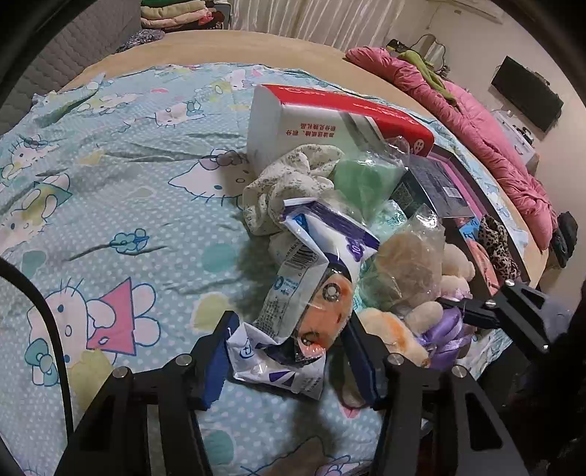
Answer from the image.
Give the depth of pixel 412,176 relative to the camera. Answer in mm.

roughly 164 mm

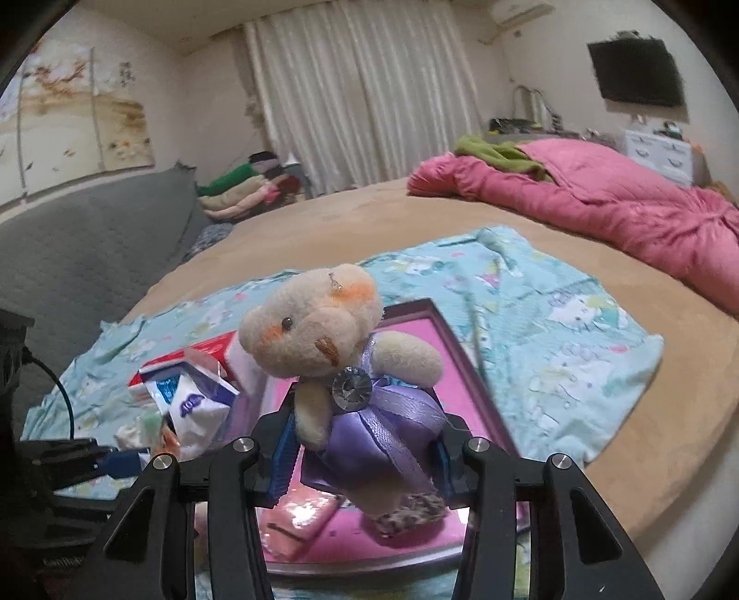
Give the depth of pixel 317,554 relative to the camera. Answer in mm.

roughly 158 mm

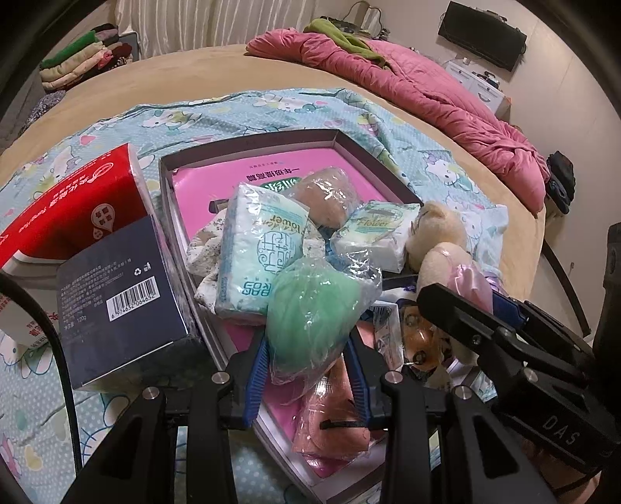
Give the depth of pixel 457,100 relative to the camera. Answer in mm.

roughly 504 mm

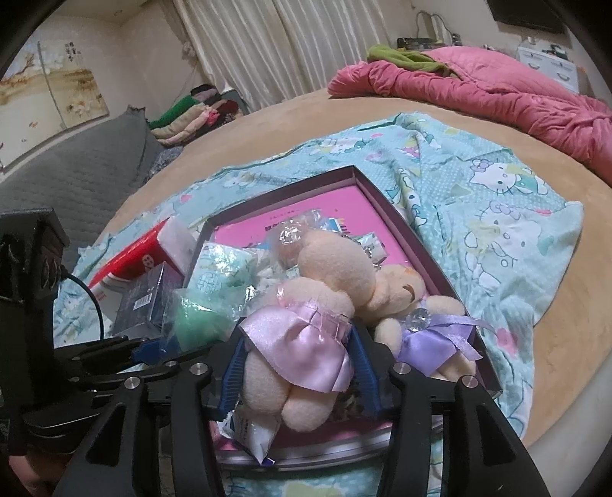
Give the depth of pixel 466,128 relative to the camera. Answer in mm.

roughly 365 mm

